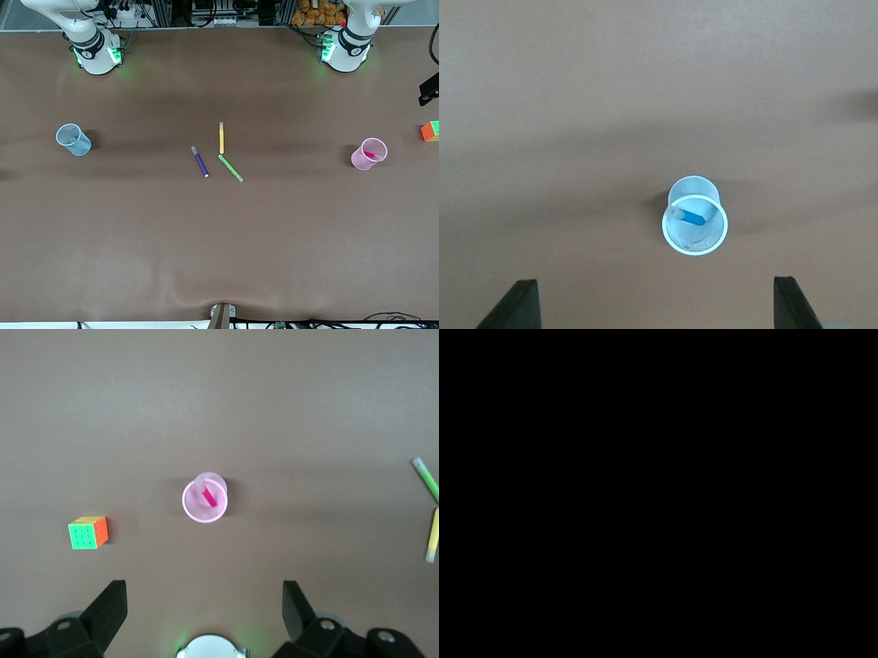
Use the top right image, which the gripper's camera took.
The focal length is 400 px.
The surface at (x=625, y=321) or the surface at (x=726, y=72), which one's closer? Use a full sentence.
Of the surface at (x=726, y=72) and the surface at (x=625, y=321), the shallower in depth is the surface at (x=726, y=72).
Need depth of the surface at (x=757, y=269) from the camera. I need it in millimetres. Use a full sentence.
In this image, the depth of the surface at (x=757, y=269) is roughly 666 mm.
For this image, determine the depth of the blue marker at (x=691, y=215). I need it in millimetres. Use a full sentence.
From the lens, the blue marker at (x=691, y=215) is about 616 mm away.
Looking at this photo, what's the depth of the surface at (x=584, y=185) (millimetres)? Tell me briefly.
The surface at (x=584, y=185) sits 650 mm from the camera.
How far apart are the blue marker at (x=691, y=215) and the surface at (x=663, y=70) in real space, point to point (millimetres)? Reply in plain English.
Straight-line distance, the blue marker at (x=691, y=215) to the surface at (x=663, y=70): 224 mm.
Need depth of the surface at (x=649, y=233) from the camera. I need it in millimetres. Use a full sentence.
Along the camera's viewing axis, the surface at (x=649, y=233) is 664 mm out.
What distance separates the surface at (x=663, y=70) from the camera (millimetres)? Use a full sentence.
The camera is separated from the surface at (x=663, y=70) by 597 mm.
